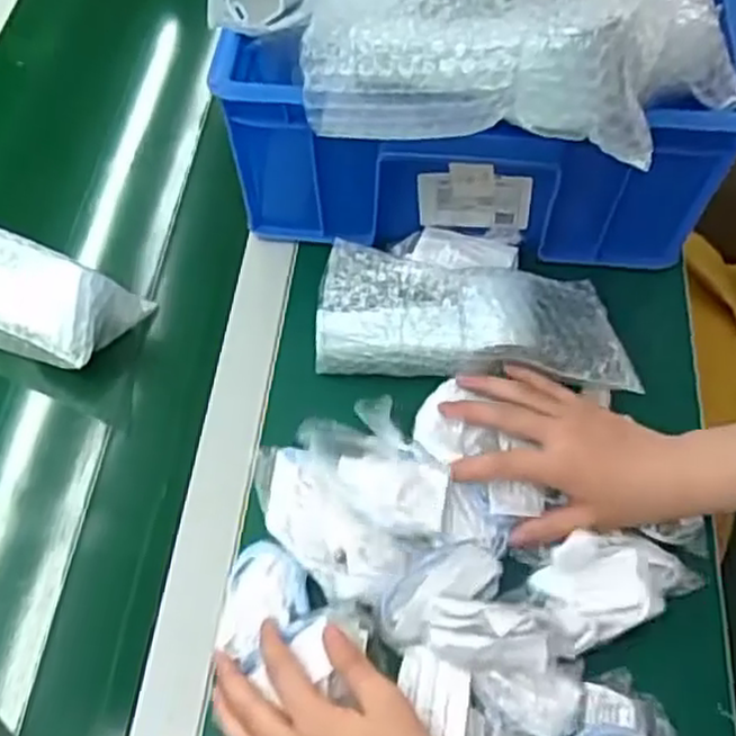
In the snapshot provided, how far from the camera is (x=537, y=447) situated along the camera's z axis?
1.684 feet

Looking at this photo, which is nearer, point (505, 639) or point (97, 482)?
point (505, 639)

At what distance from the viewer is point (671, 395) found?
0.637 m

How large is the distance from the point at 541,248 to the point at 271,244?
210mm

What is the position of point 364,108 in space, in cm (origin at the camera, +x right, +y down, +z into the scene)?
(-0.3, -14.9, 45.1)

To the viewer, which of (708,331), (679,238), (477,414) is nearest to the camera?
(477,414)

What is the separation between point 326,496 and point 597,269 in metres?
0.272

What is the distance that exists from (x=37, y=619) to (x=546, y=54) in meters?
0.459

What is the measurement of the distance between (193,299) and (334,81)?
0.751 ft

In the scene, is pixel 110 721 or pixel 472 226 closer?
pixel 110 721

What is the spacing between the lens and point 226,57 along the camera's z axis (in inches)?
19.62

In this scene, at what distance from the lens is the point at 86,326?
0.552m

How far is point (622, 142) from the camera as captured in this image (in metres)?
0.450

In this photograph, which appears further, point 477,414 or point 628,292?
point 628,292

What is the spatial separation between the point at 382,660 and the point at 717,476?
0.726ft

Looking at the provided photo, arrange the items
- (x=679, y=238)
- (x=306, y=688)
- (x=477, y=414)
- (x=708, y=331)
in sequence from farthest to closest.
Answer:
(x=708, y=331) → (x=679, y=238) → (x=477, y=414) → (x=306, y=688)

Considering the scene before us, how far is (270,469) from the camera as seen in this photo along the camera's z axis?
0.553m

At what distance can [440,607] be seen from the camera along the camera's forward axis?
48.9cm

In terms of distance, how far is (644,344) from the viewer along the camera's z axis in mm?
634

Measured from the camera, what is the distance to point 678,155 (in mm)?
516

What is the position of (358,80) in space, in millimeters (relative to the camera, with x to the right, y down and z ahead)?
(-6, -162, 442)

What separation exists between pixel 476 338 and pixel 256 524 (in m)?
0.189

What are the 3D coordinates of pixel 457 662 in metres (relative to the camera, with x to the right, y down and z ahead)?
(0.049, 0.163, 0.474)
